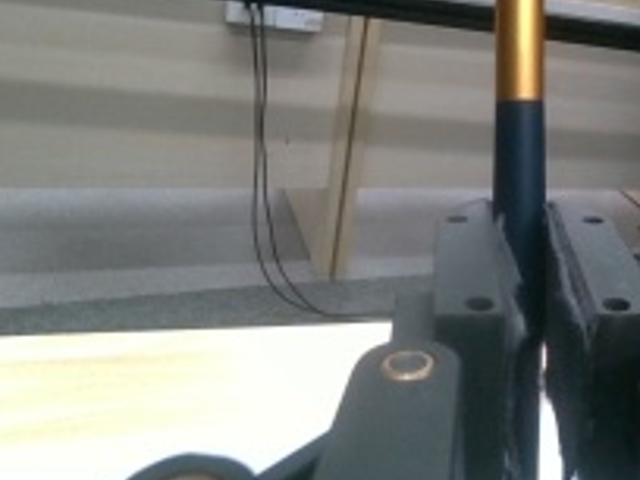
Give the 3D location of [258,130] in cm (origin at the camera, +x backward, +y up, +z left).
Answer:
(-139.9, 22.0, 11.5)

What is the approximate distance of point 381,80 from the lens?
4.691 feet

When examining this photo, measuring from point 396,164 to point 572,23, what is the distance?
2.004 feet

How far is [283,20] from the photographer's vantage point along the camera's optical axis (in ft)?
4.234

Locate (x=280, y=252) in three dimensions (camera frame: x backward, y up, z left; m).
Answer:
(-1.688, -0.029, 0.086)

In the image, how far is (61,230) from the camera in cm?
158.1

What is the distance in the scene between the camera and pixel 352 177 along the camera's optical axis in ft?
4.986

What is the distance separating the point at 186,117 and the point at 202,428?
1.109 m

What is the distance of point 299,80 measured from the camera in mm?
1371

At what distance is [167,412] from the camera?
352 millimetres

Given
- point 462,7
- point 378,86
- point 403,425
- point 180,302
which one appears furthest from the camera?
point 180,302

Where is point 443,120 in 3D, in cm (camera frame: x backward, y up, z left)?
(-151.4, 27.0, -28.1)

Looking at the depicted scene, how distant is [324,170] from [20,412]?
1182mm

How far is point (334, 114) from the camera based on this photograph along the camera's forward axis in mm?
1429

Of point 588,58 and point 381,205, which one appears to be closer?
point 588,58

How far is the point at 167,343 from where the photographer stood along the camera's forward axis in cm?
39.6

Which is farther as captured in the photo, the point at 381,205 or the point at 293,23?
the point at 381,205

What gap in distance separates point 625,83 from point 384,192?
2.164ft

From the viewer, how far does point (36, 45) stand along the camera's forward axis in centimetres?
124.5

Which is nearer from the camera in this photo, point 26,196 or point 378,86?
point 378,86

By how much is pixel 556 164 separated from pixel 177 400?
4.851 ft

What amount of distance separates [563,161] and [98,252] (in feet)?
3.646

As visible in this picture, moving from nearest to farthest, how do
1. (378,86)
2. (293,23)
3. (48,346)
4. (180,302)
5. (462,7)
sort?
(48,346) < (462,7) < (293,23) < (378,86) < (180,302)
